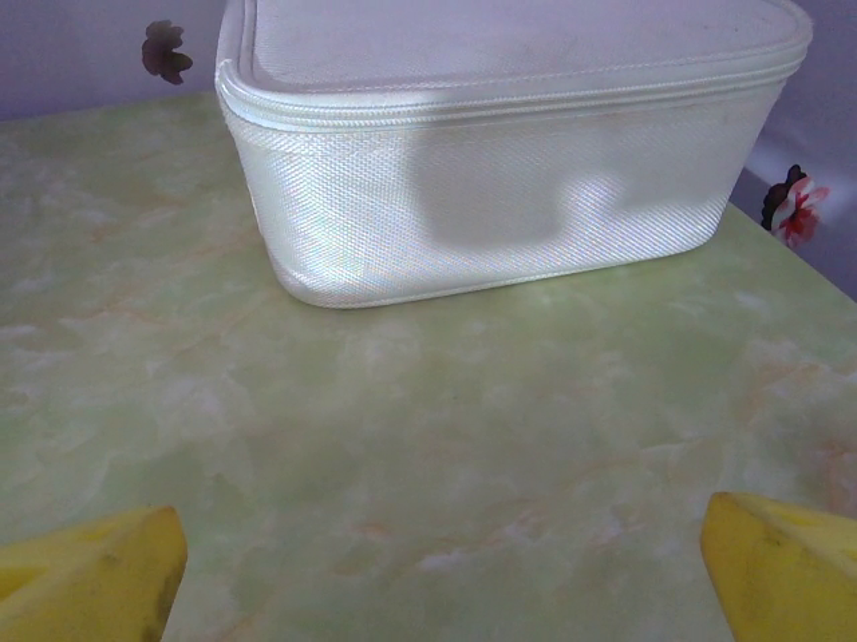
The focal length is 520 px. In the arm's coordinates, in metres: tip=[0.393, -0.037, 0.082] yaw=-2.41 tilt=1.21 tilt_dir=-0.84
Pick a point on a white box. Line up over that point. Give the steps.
White box: pixel (435, 147)
Going straight down, the gripper lands at: (445, 632)
Offset right in the image ≈ 0.001 m
Offset up in the image ≈ 0.125 m
Image right, in the arm's axes = (cos(yaw), sin(yaw)) = (cos(-2.41), sin(-2.41)) = (-0.744, -0.668)
Image up, in the arm's axes = (-sin(yaw), cos(yaw)) = (0.668, -0.744)
Move = offset right × image right + offset up × image up = 0.001 × (-0.744, -0.668) + 0.125 × (0.668, -0.744) = (0.083, -0.094) m
New position = tip + move = (0.393, -0.037) + (0.083, -0.094) = (0.476, -0.131) m
Length of the move = √(0.083² + (-0.094)²) = 0.125 m
Lined up to begin with (within 0.02 m)? 0.125 ≥ 0.02, so no
